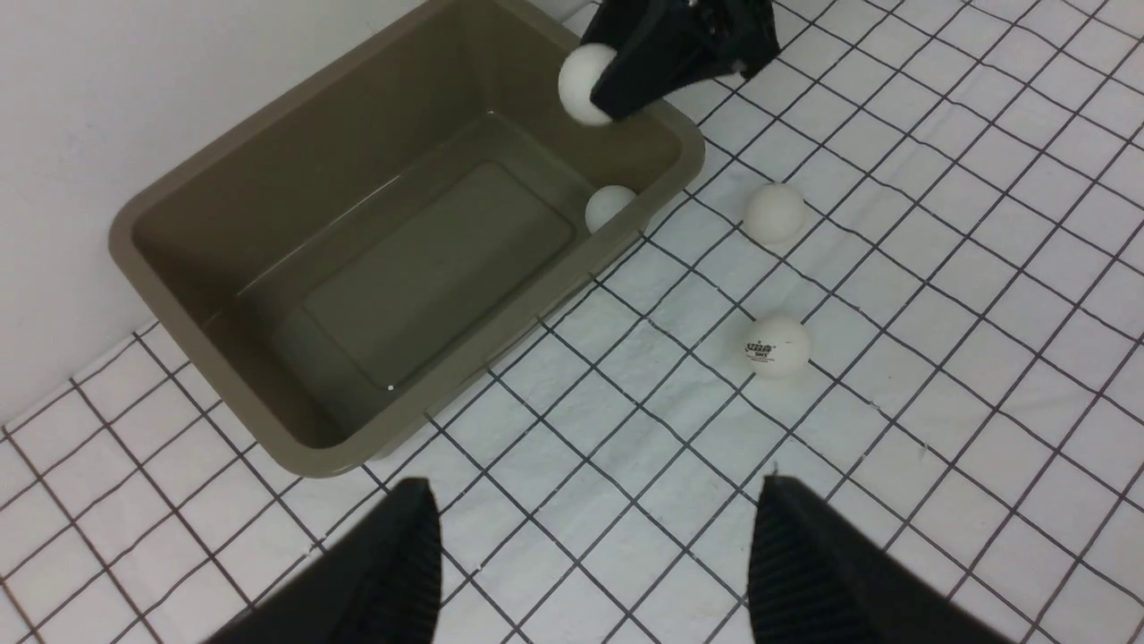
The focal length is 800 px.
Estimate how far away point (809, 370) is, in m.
0.505
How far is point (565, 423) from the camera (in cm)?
49.9
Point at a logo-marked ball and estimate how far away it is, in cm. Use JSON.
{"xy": [775, 343], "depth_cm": 47.4}
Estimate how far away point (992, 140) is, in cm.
58.3
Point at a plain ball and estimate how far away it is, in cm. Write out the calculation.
Position in the image: (773, 213)
Endpoints: (756, 242), (792, 188)
Size in pixels = √((792 - 756)² + (242 - 188)²) = 65 px
True size ≈ 4.2 cm
Distance = focal length × true size / size in pixels = 800 × 4.2 / 65 = 51.7 cm
